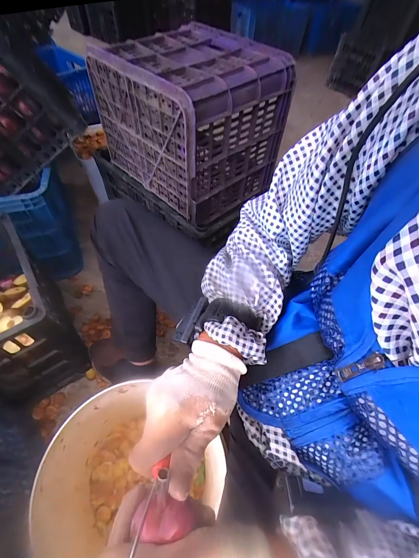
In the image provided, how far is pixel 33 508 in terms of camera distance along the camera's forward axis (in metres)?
0.348

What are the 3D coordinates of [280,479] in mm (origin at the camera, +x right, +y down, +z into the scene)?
(66, 187, 251)

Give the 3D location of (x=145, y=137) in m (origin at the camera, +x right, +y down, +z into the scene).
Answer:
(-0.141, -0.310, 0.593)

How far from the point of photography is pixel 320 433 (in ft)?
0.856

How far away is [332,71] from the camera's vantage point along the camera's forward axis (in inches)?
79.72

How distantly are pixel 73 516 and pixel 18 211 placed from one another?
637mm

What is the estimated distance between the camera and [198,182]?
0.584m

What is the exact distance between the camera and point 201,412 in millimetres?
235

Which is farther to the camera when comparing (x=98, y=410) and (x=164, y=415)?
(x=98, y=410)

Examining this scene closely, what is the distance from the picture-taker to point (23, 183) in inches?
28.11

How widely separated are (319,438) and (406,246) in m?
0.216

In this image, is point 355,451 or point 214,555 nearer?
point 214,555

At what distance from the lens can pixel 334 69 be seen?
2010 millimetres

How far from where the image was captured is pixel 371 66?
170.1cm

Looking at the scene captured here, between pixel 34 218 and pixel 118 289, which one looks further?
pixel 34 218

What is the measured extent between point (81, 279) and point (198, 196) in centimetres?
51.3

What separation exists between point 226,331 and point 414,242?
187mm

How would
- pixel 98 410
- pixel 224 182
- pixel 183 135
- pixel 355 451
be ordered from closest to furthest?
pixel 355 451 < pixel 98 410 < pixel 183 135 < pixel 224 182

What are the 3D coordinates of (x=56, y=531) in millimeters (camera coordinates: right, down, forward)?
(-216, 357, 380)

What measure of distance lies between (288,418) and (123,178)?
2.398 ft

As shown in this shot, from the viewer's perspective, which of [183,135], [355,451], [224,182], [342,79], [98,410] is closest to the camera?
[355,451]

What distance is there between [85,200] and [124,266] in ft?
2.788

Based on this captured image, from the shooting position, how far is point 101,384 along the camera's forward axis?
67.8 cm
